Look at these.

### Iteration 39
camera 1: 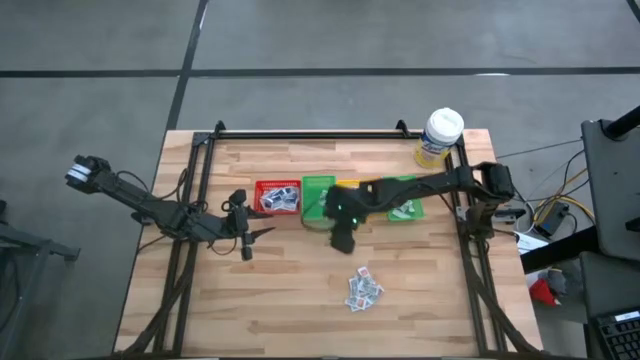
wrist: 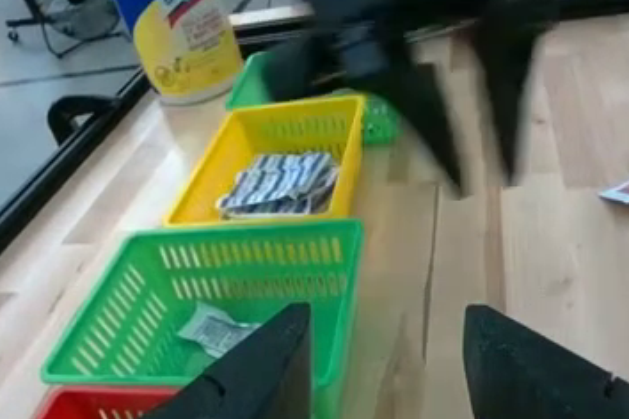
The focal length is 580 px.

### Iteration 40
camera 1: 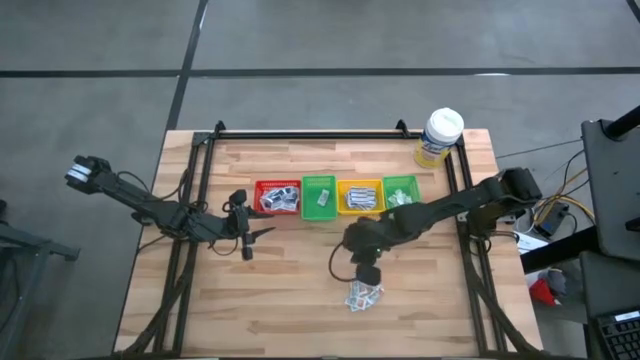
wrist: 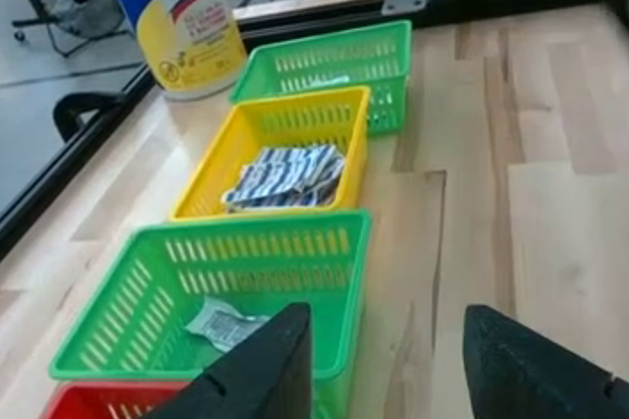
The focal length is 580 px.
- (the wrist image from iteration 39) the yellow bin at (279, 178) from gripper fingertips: 330 millimeters
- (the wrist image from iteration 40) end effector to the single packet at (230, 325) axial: 213 millimeters
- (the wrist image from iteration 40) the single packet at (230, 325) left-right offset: 77 millimeters to the left
